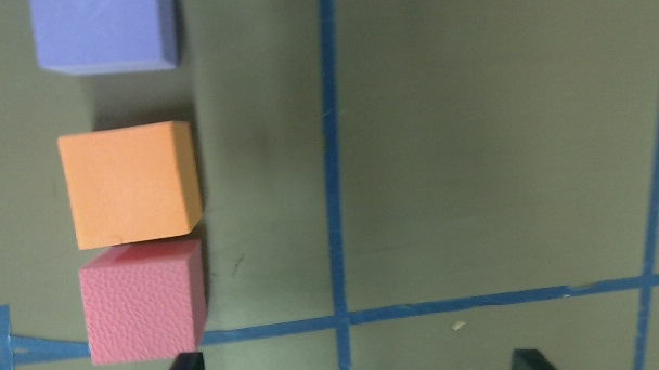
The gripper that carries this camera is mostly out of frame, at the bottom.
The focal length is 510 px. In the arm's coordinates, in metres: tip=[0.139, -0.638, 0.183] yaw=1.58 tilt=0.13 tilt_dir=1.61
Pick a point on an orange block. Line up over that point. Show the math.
Orange block: at (132, 184)
Spot straight below the gripper: (307, 231)
Gap right in the image ~ -0.098 m
Gap up in the image ~ 0.042 m
Image right, in the arm's axes = (cos(yaw), sin(yaw)) = (cos(1.58), sin(1.58)) = (-0.009, 1.000)
Image up, in the arm's axes = (-sin(yaw), cos(yaw)) = (-1.000, -0.009)
Move = gap right * image right + gap up * image up = -0.098 * (-0.009, 1.000) + 0.042 * (-1.000, -0.009) = (-0.041, -0.098) m
Target = tip + move = (0.139, -0.638) + (-0.041, -0.098) = (0.098, -0.736) m
Distance to move = sqrt((-0.041)**2 + (-0.098)**2) = 0.106 m
Already lined up (within 0.02 m)? 0.106 >= 0.02, so no
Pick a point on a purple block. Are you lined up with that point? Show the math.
Purple block: at (99, 23)
Spot straight below the gripper: (307, 231)
Gap right in the image ~ -0.105 m
Gap up in the image ~ 0.122 m
Image right, in the arm's axes = (cos(yaw), sin(yaw)) = (cos(1.58), sin(1.58)) = (-0.009, 1.000)
Image up, in the arm's axes = (-sin(yaw), cos(yaw)) = (-1.000, -0.009)
Move = gap right * image right + gap up * image up = -0.105 * (-0.009, 1.000) + 0.122 * (-1.000, -0.009) = (-0.121, -0.106) m
Target = tip + move = (0.139, -0.638) + (-0.121, -0.106) = (0.018, -0.744) m
Distance to move = sqrt((-0.121)**2 + (-0.106)**2) = 0.161 m
Lined up (within 0.02 m)? 0.161 >= 0.02, so no
